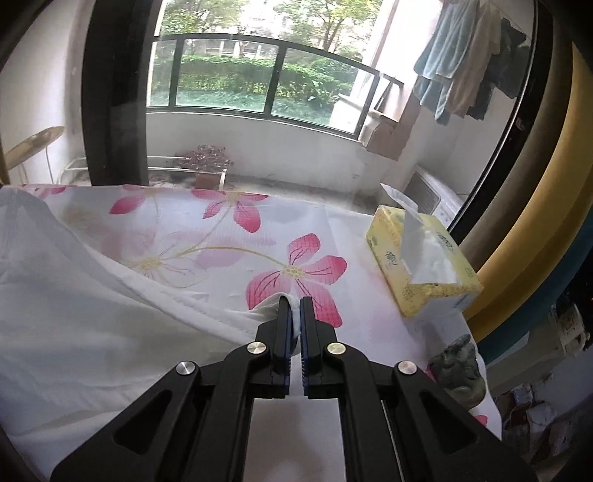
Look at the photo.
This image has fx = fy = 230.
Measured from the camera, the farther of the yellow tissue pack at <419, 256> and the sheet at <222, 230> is the sheet.
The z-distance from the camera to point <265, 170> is 167.9 cm.
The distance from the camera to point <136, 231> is 19.5 cm.
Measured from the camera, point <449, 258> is 18.6 cm away.
